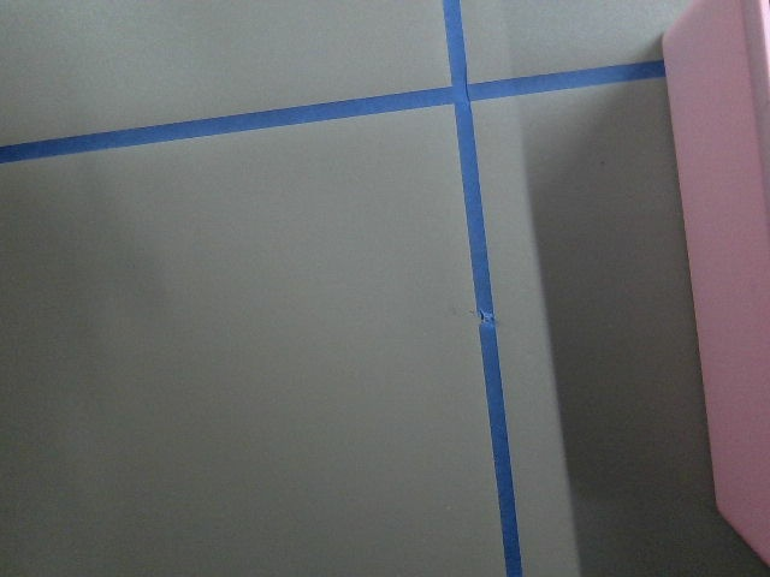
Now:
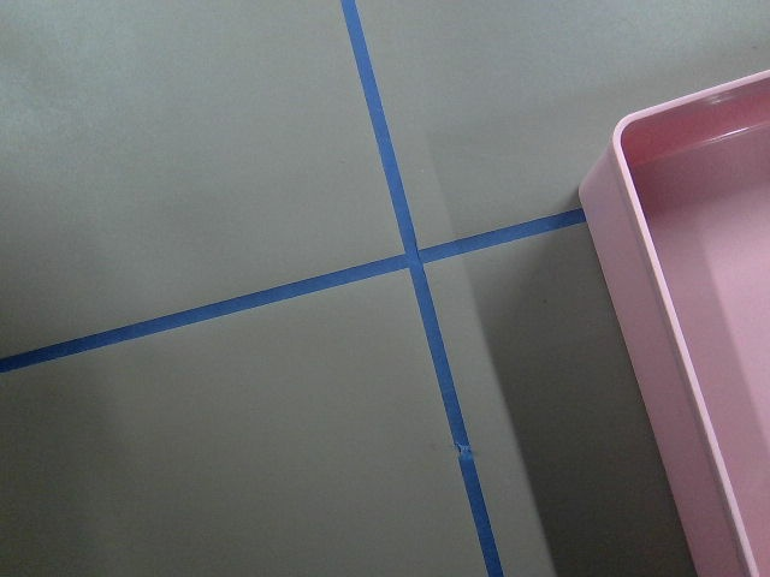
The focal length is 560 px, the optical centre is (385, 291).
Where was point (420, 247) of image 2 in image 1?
[470, 81]
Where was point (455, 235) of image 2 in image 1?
[512, 71]
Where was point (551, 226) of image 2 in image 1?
[623, 77]
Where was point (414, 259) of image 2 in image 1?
[461, 94]
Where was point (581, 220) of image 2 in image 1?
[659, 74]
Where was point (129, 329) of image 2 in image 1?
[118, 135]
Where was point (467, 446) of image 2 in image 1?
[491, 314]
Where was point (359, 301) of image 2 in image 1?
[391, 135]
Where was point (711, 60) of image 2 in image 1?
out of view
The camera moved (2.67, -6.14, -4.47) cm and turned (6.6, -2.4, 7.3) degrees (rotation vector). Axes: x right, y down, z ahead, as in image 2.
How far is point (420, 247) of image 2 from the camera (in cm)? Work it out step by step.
Match in image 1: (470, 81)
Lens distortion: small
Corrected for the turn = (470, 81) rotated by (-6.6, 2.4, -7.3) degrees = (468, 140)
Shift in y = 140 − 247 = -107 px
Pixels from centre = 140 − 291 = -151 px
Depth = (focal length × move down − pixels from centre × move ahead) ÷ shift = (560 × (-6.14) − (-151) × (-4.47)) ÷ (-107) = (-3438.4 − 674.97) ÷ (-107) = -4113.37 ÷ (-107) = 38.4 cm
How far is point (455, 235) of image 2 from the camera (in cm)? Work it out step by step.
Match in image 1: (512, 71)
Lens distortion: small
Corrected for the turn = (512, 71) rotated by (-6.6, 2.4, -7.3) degrees = (507, 126)
Shift in y = 126 − 235 = -109 px
Pixels from centre = 126 − 291 = -165 px
Depth = (focal length × move down − pixels from centre × move ahead) ÷ shift = (560 × (-6.14) − (-165) × (-4.47)) ÷ (-109) = (-3438.4 − 737.55) ÷ (-109) = -4175.95 ÷ (-109) = 38.3 cm
